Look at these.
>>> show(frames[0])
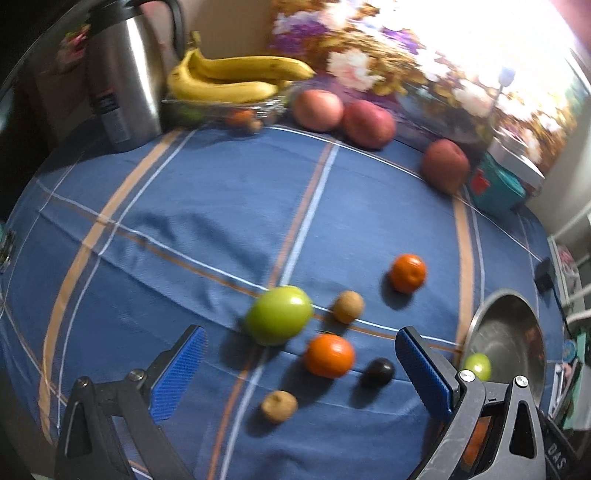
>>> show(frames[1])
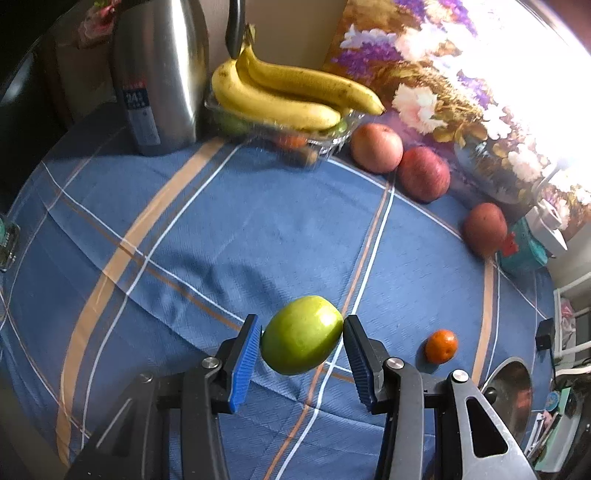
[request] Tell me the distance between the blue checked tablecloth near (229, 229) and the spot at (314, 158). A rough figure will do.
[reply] Around 0.13 m
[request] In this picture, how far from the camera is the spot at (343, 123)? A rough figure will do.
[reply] Around 0.23 m
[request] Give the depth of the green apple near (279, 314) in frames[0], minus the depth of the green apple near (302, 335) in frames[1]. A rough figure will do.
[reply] 0.04 m
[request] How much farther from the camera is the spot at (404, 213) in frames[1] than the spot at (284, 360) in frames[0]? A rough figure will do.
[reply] 0.10 m
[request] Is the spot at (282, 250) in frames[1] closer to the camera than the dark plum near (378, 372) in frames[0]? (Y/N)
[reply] N
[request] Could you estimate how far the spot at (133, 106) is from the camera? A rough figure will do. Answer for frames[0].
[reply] Around 0.20 m
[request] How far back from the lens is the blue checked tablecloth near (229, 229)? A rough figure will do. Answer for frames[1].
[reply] Around 0.22 m
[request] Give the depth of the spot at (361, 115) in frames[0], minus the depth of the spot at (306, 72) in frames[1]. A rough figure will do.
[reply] 0.06 m
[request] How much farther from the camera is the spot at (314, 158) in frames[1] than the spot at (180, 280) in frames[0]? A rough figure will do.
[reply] 0.07 m
